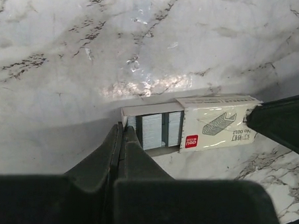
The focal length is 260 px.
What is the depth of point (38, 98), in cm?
13.5
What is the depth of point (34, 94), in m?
0.134
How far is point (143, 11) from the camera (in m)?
0.141
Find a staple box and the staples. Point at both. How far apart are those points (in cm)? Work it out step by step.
Staple box: pixel (212, 124), depth ≈ 15.8 cm
Staples: pixel (156, 130), depth ≈ 15.0 cm
Gap in the image plane ≈ 3.5 cm
Depth gap = 15.8 − 15.0 = 0.8 cm
Total distance = √(gap in the image plane² + depth gap²) = √(3.5² + 0.8²) = 3.6 cm
